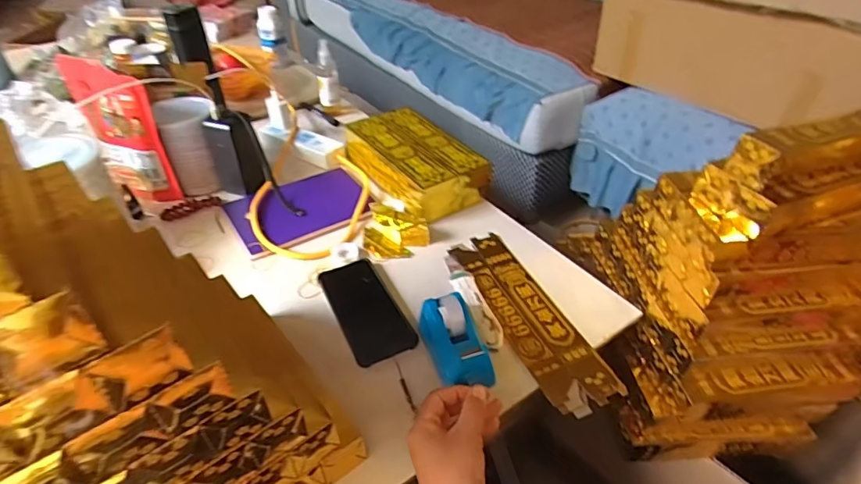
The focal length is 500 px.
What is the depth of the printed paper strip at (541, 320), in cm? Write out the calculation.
Opposite edges: (451, 247), (590, 412)
True span across the line of sight ~ 27.3 cm
Apparent span = sqrt((590 - 451)**2 + (412 - 247)**2) = 216 px
Depth = focal length * true span / apparent span = 500 * 27.3 / 216 = 63.2 cm
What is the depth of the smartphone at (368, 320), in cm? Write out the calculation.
Opposite edges: (346, 264), (390, 358)
True span across the line of sight ~ 13.0 cm
Apparent span = sqrt((390 - 346)**2 + (358 - 264)**2) = 104 px
Depth = focal length * true span / apparent span = 500 * 13.0 / 104 = 62.5 cm
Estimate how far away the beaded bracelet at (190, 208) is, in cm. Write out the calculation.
Opposite edges: (158, 216), (220, 198)
True span across the line of sight ~ 10.1 cm
Apparent span = sqrt((220 - 158)**2 + (216 - 198)**2) = 65 px
Depth = focal length * true span / apparent span = 500 * 10.1 / 65 = 77.7 cm
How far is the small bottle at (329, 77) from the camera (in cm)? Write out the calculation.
Opposite edges: (325, 39), (330, 107)
True span across the line of sight ~ 13.8 cm
Apparent span = sqrt((330 - 325)**2 + (107 - 39)**2) = 68 px
Depth = focal length * true span / apparent span = 500 * 13.8 / 68 = 101.5 cm
